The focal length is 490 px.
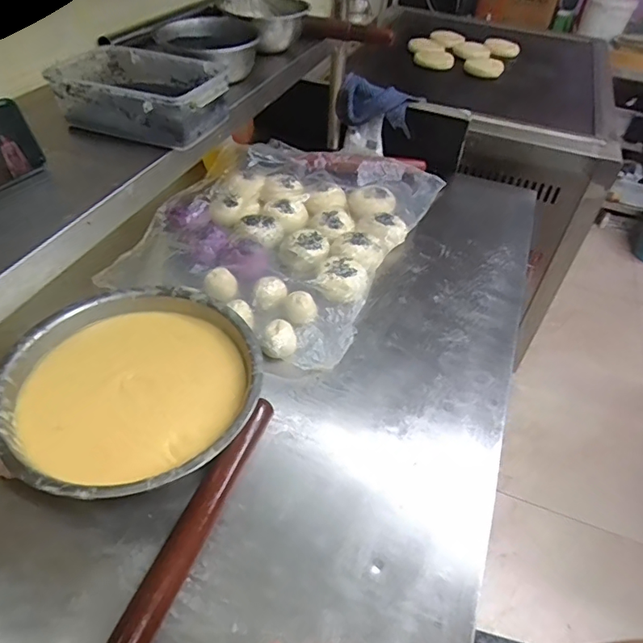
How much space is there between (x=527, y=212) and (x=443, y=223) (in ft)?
0.716

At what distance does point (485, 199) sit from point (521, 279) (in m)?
0.376

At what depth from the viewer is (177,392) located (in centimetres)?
63.9

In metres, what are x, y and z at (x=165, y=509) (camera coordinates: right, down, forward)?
(-0.189, 0.227, 0.596)

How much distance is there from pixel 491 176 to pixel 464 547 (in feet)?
3.149

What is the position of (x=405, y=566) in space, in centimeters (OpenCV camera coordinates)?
(9.7, 28.1, 56.5)

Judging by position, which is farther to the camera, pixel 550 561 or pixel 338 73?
pixel 550 561

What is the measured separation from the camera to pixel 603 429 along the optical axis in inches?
66.96

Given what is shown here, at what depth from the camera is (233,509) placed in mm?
598

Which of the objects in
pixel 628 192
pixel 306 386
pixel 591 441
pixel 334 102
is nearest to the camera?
pixel 306 386

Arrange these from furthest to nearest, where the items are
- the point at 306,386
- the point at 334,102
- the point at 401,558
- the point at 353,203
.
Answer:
the point at 334,102 > the point at 353,203 > the point at 306,386 > the point at 401,558

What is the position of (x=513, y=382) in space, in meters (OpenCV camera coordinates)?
(0.722, 0.230, 1.854)

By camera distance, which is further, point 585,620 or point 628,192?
point 628,192

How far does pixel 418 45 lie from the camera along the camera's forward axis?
1.647 m

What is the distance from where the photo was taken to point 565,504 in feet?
4.787

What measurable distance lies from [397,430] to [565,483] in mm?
1100

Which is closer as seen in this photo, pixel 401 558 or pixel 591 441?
pixel 401 558

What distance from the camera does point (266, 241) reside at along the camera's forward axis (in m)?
0.949

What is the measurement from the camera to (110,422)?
60.8 centimetres

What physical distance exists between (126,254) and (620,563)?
151.8cm

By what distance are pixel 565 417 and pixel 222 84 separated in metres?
1.609

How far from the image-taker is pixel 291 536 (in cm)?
58.2

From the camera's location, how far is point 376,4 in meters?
2.371
